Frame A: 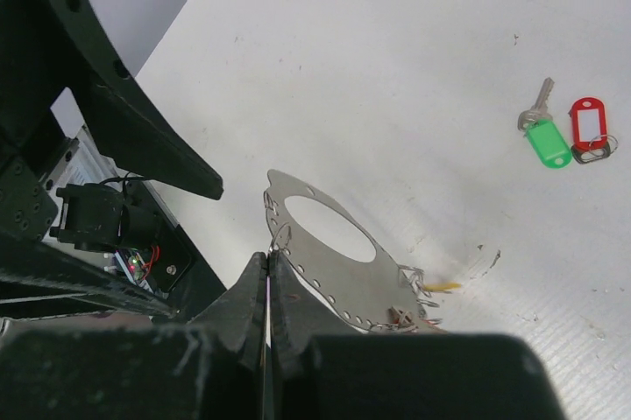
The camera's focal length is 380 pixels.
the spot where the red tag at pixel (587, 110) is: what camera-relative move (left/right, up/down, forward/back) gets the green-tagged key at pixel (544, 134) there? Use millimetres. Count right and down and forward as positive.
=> (+29, -19, -11)
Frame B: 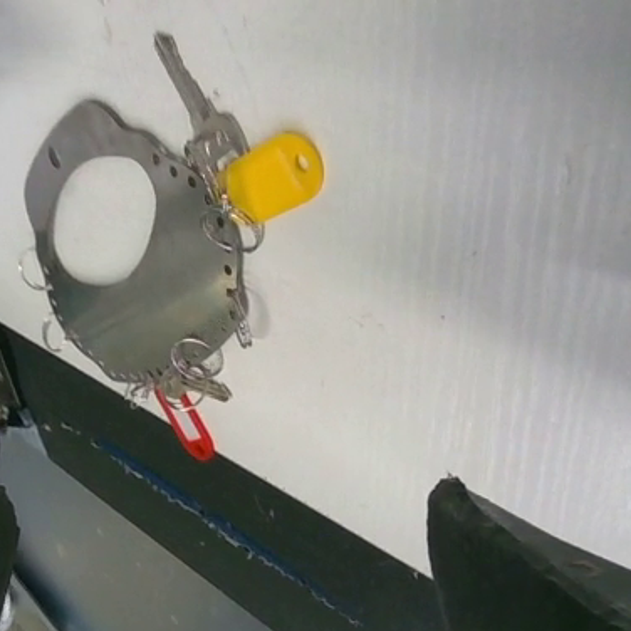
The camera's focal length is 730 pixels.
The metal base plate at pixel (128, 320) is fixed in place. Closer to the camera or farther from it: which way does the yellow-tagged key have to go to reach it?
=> farther
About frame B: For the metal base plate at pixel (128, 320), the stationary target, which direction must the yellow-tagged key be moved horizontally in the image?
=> left
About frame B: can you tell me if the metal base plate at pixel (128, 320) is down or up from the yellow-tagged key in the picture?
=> down
